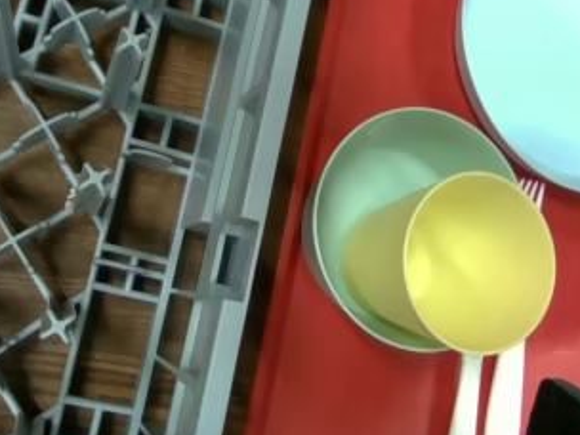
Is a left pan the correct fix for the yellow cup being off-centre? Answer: No
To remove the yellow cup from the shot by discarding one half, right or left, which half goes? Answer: Right
